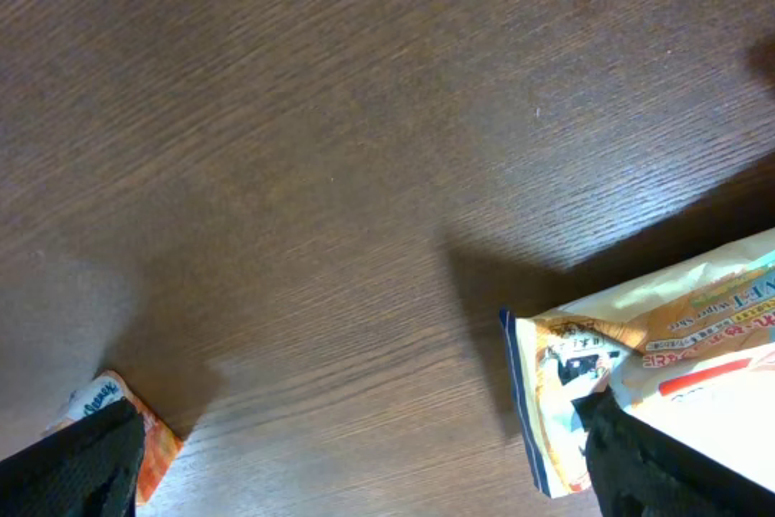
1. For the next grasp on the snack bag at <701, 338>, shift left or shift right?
right
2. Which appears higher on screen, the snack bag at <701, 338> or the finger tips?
The snack bag at <701, 338>
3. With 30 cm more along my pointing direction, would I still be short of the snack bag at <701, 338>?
No
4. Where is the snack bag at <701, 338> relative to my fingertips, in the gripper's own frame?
15.6 cm right, 5.2 cm down, 10.9 cm forward
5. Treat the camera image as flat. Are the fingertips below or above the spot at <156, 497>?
Above
